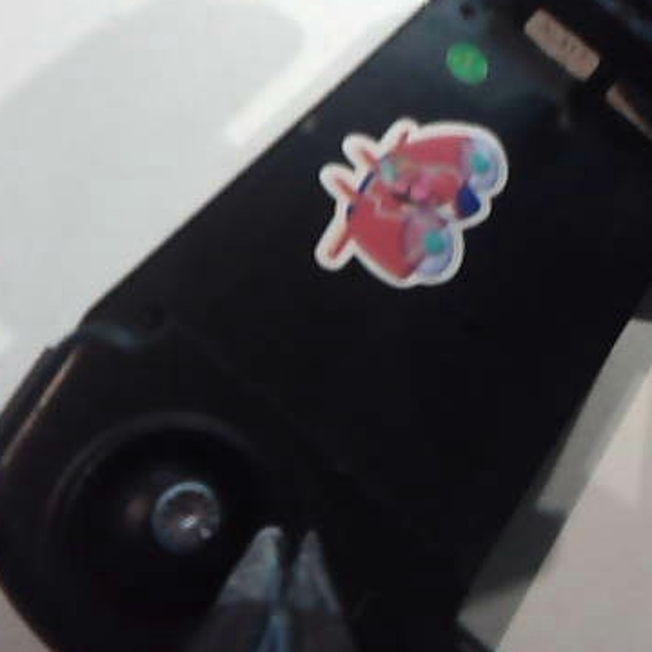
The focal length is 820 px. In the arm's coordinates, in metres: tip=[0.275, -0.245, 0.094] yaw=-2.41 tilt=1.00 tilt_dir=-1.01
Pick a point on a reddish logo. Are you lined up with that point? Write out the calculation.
Reddish logo: at (418, 184)
Going straight down, the gripper lands at: (214, 603)
Error right in the picture ~ 0.030 m
Error up in the picture ~ 0.079 m
Picture right, in the arm's axes = (cos(yaw), sin(yaw)) = (cos(-2.41), sin(-2.41)) = (-0.744, -0.668)
Picture up, in the arm's axes = (-sin(yaw), cos(yaw)) = (0.668, -0.744)
Move = error right * picture right + error up * picture up = 0.030 * (-0.744, -0.668) + 0.079 * (0.668, -0.744) = (0.030, -0.079) m
New position = tip + move = (0.275, -0.245) + (0.030, -0.079) = (0.305, -0.324) m
Length of the move = sqrt(0.030**2 + (-0.079)**2) = 0.085 m
Lined up (within 0.02 m)? 0.085 >= 0.02, so no
